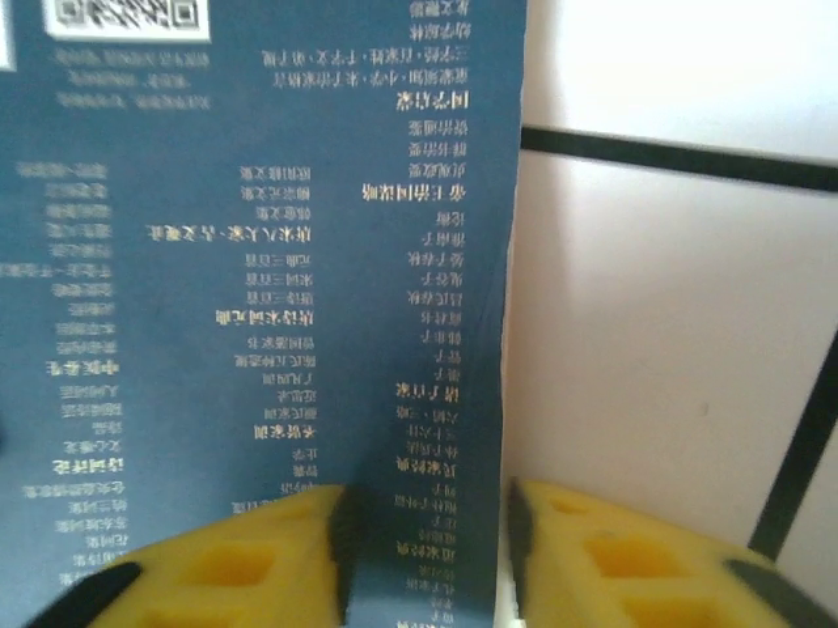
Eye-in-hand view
**Question:** Fingertips to the thin navy blue book, what's the distance, in cm?
**Answer:** The distance from the fingertips to the thin navy blue book is 6.2 cm.

